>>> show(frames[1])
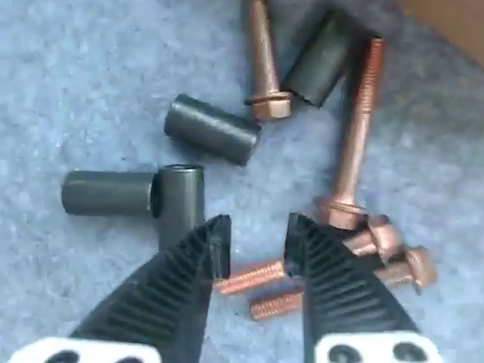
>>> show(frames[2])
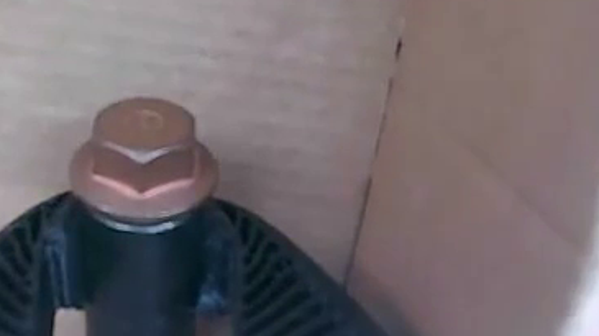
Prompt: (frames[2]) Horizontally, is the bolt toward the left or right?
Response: left

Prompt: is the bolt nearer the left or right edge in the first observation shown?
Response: right

